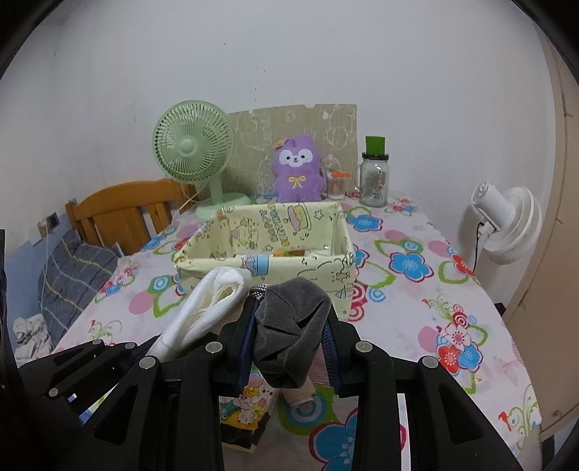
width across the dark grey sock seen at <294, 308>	1.2 inches
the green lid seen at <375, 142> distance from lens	18.8 inches
